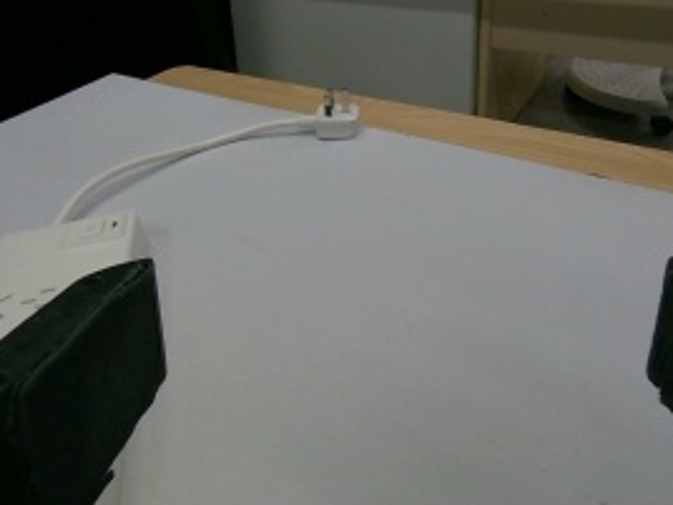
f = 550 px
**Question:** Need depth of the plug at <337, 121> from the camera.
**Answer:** 45.1 centimeters

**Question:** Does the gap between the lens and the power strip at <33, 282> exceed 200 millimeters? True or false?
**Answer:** true

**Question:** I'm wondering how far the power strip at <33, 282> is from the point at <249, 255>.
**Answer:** 12.2 centimeters

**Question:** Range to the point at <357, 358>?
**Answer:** 27.3 centimeters

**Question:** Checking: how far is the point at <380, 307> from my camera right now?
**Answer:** 30.0 centimeters

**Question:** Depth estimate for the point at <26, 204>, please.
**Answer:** 43.4 centimeters

